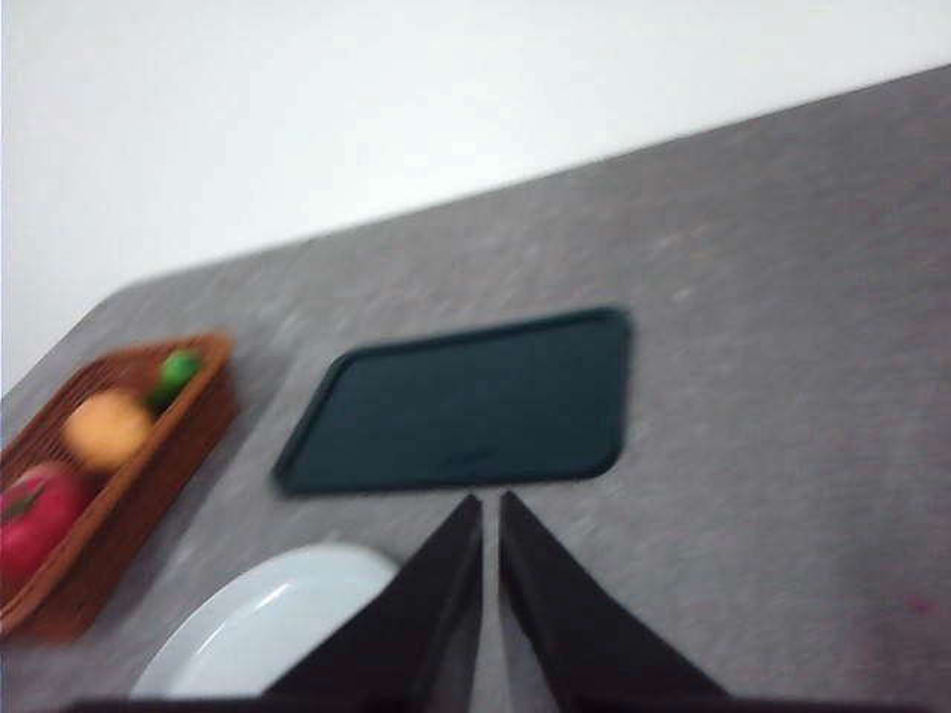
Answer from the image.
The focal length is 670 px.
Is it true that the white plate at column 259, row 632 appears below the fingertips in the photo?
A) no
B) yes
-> B)
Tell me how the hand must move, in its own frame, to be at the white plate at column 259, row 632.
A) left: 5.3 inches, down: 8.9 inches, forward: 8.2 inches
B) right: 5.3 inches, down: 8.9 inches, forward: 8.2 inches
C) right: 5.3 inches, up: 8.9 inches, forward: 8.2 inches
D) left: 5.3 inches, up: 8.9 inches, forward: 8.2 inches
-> A)
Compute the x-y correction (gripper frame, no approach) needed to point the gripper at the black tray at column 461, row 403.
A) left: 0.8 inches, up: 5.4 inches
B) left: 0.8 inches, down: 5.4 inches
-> B)
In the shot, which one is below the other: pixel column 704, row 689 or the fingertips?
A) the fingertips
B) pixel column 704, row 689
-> B)
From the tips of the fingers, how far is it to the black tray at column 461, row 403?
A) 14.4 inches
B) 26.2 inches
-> A)
